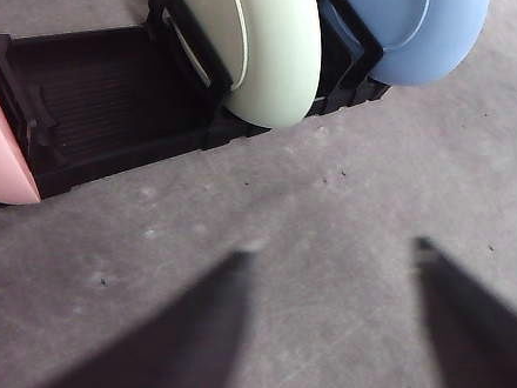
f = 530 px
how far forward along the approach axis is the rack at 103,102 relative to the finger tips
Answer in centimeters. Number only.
27.2
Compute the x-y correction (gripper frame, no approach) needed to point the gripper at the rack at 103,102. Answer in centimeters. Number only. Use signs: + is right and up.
[-17.2, -5.1]
